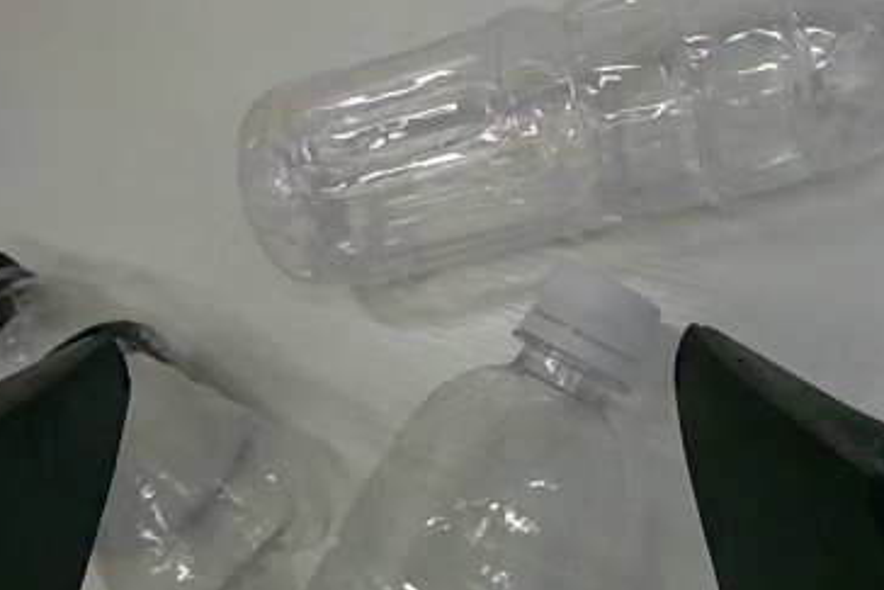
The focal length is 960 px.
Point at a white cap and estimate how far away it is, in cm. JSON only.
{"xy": [586, 316], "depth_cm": 22.9}
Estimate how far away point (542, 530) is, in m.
0.223
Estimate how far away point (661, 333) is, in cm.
26.5
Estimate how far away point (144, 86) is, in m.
0.355
